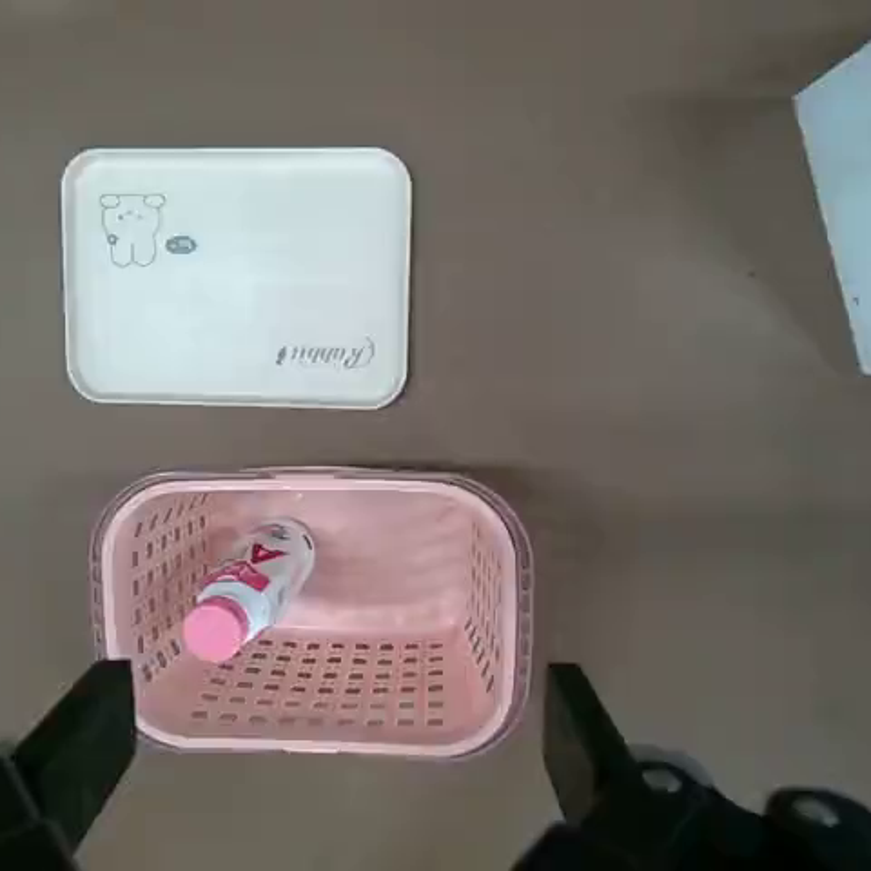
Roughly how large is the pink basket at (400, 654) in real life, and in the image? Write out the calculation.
Physical size ≈ 30.0 cm
Opposite edges: (93, 613), (530, 613)
Size in the image = 530 - 93 = 437 px
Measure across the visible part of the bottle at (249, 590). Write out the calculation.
Physical size ≈ 5.4 cm
Opposite edges: (221, 565), (278, 616)
Size in the image = √((278 - 221)² + (616 - 565)²) = 76 px
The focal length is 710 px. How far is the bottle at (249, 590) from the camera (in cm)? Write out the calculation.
Depth = focal length · physical size / size in the image = 710 · 5.4 / 76 = 50.4 cm
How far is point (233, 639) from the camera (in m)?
0.450
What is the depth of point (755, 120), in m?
0.576
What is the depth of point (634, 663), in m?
0.637
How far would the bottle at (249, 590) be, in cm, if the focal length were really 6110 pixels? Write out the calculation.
Depth = focal length · physical size / size in the image = 6110 · 5.4 / 76 = 434.1 cm
